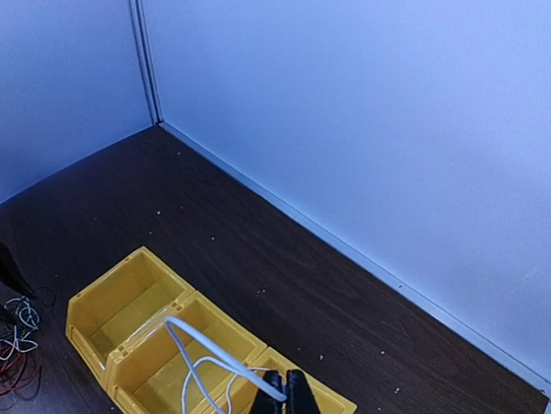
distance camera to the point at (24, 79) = 626 mm.
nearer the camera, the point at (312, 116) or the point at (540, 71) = The point at (540, 71).
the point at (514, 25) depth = 227 mm.
